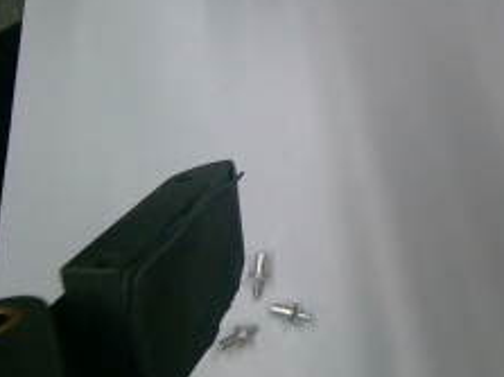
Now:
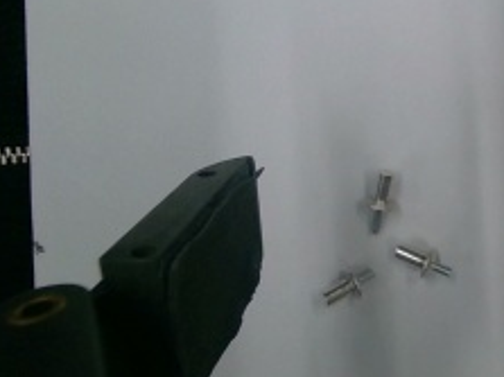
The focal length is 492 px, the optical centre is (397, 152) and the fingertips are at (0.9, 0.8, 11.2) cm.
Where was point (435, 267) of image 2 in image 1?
[299, 315]
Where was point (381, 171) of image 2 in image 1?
[260, 252]
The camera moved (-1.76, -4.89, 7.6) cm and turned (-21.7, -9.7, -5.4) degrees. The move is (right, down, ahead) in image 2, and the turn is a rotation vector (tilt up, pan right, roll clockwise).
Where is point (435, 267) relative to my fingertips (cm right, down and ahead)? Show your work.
Same point in image 1: (299, 315)
Lens distortion: small
Without the rotation = (299, 315) rotated by (21.7, 9.7, 5.4) degrees = (382, 116)
Disparity in y = 116 - 267 = -151 px
Pixels from centre = 116 - 152 = -36 px
Depth = (focal length × move down - pixels from centre × move ahead) / disparity = (492 × (-4.89) - (-36) × 7.6) / (-151) = (-2405.88 - (-273.6)) / (-151) = -2132.28 / (-151) = 14.1 cm
Right of the camera = (x - centre x) × depth / focal length = (435 - 397) × 14.1 / 492 = 1.1 cm
Down from the camera = (y - centre y) × depth / focal length = (267 - 152) × 14.1 / 492 = 3.3 cm
Offset = (right, down, depth) - fingertips = (1.1, 3.3, 14.1) - (0.9, 0.8, 11.2) = (0.2, 2.5, 2.9) cm
Between the fingers? no
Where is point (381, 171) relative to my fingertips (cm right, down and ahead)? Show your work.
Same point in image 1: (260, 252)
Lens distortion: small
Without the rotation = (260, 252) rotated by (21.7, 9.7, 5.4) degrees = (348, 54)
Disparity in y = 54 - 171 = -117 px
Pixels from centre = 54 - 152 = -98 px
Depth = (focal length × move down - pixels from centre × move ahead) / disparity = (492 × (-4.89) - (-98) × 7.6) / (-117) = (-2405.88 - (-744.8)) / (-117) = -1661.08 / (-117) = 14.2 cm
Right of the camera = (x - centre x) × depth / focal length = (381 - 397) × 14.2 / 492 = -0.5 cm
Down from the camera = (y - centre y) × depth / focal length = (171 - 152) × 14.2 / 492 = 0.5 cm
Offset = (right, down, depth) - fingertips = (-0.5, 0.5, 14.2) - (0.9, 0.8, 11.2) = (-1.4, -0.3, 3.0) cm
Between the fingers? no
